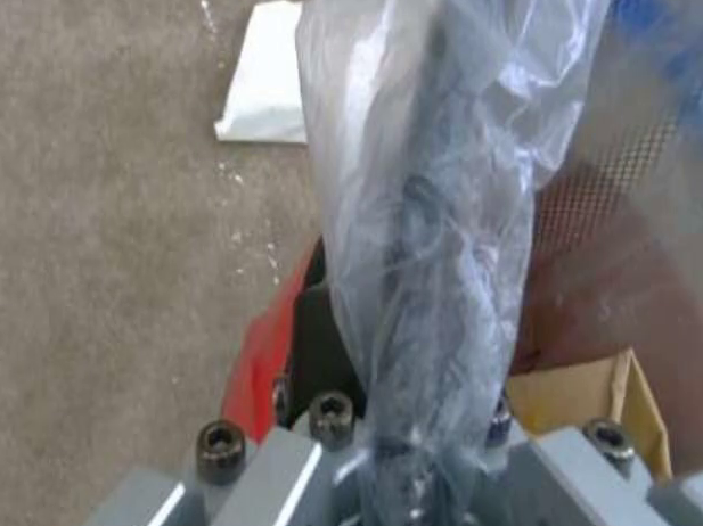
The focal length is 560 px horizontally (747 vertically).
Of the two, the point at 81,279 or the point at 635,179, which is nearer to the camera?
the point at 635,179

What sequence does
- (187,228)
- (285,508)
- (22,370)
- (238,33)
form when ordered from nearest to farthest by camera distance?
1. (285,508)
2. (22,370)
3. (187,228)
4. (238,33)

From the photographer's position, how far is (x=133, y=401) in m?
0.448

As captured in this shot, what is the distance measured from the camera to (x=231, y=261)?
50.4 cm

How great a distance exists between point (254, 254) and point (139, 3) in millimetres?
221

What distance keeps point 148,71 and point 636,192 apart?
1.480ft

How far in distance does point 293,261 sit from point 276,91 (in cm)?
11.9

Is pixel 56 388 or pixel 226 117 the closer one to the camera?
pixel 56 388

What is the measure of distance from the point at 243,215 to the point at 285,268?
0.054m

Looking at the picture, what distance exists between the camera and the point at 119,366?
0.451 metres

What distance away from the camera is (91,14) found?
1.711 feet

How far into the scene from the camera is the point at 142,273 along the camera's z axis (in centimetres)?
47.7

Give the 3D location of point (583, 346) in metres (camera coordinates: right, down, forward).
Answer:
(0.097, 0.027, 0.241)

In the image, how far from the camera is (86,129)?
1.616 feet

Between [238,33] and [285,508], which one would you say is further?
[238,33]

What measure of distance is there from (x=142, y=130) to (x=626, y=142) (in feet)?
1.401

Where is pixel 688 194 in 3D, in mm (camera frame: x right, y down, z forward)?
(115, -18, 198)

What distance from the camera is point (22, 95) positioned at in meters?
0.482

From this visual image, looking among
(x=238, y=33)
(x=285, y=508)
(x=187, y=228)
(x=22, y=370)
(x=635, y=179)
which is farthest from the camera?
(x=238, y=33)

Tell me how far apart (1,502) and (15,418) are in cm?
4.8

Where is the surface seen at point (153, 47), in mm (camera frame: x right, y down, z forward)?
(-193, -157, 533)

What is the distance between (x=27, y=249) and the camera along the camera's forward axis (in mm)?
452

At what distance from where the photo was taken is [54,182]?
1.550 feet
